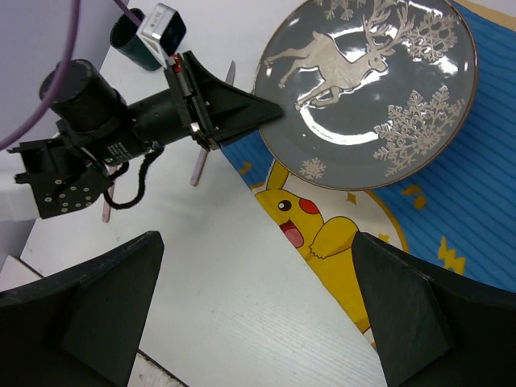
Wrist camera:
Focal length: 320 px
Going 0.3 m along the direction the fingers point: short of the placemat at <451, 226> still? no
Q: lateral offset of the knife at <199, 168> from the end effector's fingertips. (Unit: m) Leave out the unit. Count right as positive. -0.095
Range to the knife at <199, 168>? (Unit: m) Leave out the unit. 0.532
How far to go forward till I'm level with the plate at <371, 89>? (Unit: m) Leave out the unit. 0.208
lateral delta fingertips to the plate at <371, 89>
(Unit: m) Leave out the unit. Positive means right. 0.116
